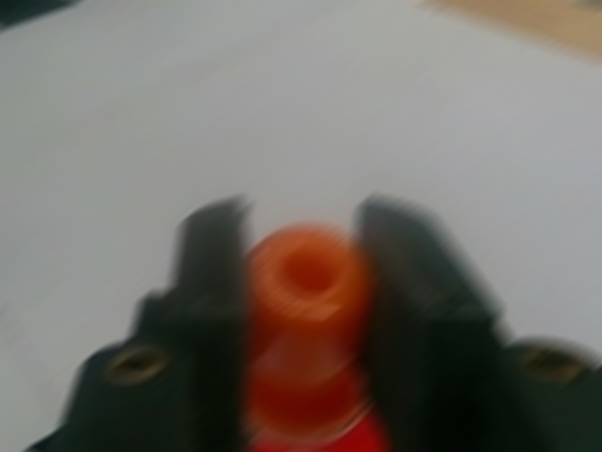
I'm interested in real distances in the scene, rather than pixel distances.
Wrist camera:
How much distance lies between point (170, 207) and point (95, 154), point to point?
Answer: 2.4 inches
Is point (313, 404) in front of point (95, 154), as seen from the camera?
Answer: Yep
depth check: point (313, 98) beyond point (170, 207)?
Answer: Yep
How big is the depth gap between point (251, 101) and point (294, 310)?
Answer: 10.1 inches
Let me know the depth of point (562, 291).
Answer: 9.2 inches
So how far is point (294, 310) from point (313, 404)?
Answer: 0.6 inches
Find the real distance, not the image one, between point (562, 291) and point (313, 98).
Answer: 6.3 inches
